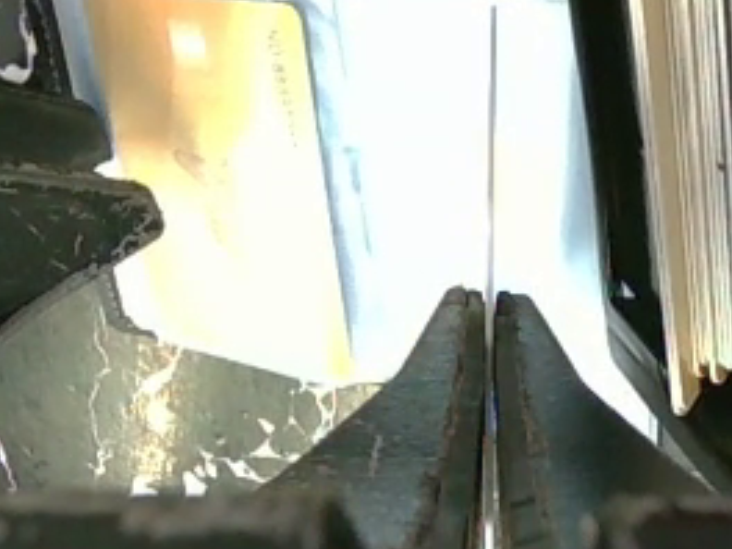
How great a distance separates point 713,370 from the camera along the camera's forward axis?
14.4 centimetres

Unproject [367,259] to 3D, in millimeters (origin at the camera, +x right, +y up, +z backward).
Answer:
(1, 3, -223)

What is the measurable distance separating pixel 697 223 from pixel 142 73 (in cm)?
13.1

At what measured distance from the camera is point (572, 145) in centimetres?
18.4

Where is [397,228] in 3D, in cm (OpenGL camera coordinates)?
(0.7, 0.9, -21.4)

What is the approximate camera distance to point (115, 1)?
0.722ft

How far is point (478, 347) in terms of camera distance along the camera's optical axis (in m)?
0.125

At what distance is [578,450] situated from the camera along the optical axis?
90mm

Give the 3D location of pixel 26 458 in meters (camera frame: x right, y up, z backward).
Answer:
(-0.100, -0.054, -0.344)

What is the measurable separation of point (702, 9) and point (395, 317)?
0.119 metres

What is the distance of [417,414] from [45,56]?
178 mm

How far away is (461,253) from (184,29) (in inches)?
2.74

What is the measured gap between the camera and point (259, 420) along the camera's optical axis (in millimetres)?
286

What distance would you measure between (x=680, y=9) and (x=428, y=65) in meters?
0.075

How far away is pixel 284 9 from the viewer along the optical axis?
0.200 m

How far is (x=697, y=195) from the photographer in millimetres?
132

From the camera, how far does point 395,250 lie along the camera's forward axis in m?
0.218
